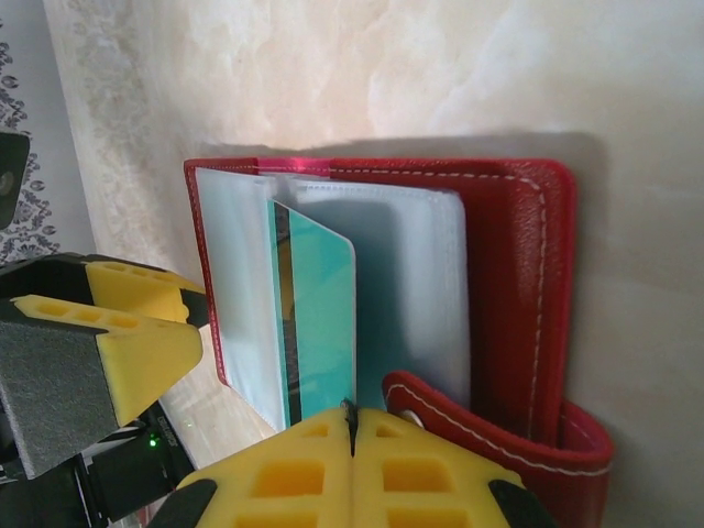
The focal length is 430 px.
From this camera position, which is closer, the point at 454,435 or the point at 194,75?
the point at 454,435

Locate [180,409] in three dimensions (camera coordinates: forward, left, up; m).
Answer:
(0.354, 0.141, -0.116)

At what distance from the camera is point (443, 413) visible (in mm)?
76

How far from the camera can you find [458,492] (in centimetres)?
6.0

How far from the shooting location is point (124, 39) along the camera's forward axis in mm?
237

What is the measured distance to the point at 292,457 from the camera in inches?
2.77

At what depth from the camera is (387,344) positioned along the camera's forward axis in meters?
0.092

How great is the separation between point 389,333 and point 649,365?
0.045 m

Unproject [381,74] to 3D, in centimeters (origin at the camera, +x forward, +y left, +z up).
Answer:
(9.3, -0.6, 4.2)

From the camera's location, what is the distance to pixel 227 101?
0.504ft

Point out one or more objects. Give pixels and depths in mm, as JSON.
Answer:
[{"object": "credit card", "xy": [321, 331], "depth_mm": 105}]

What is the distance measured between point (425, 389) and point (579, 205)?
4.1 cm

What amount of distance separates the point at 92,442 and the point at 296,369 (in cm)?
8.5

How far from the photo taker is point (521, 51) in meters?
0.068

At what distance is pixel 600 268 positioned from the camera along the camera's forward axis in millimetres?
66

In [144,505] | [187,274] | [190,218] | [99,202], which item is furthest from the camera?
[99,202]

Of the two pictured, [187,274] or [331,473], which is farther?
[187,274]

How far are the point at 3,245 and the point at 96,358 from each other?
520 mm
